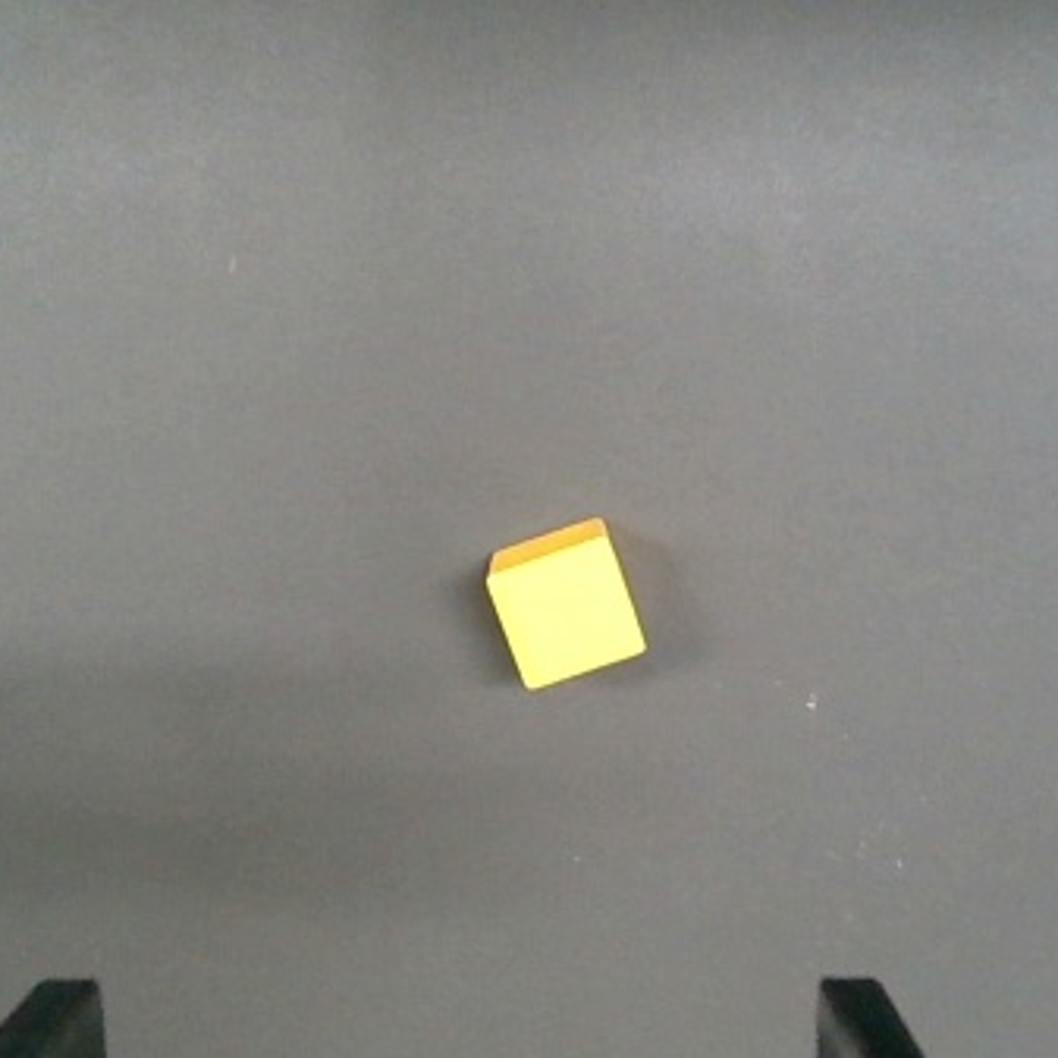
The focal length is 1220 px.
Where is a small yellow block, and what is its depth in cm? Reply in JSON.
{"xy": [554, 585], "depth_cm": 47.7}
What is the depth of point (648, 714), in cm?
53.8
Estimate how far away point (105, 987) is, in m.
0.572
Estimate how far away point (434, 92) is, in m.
0.483
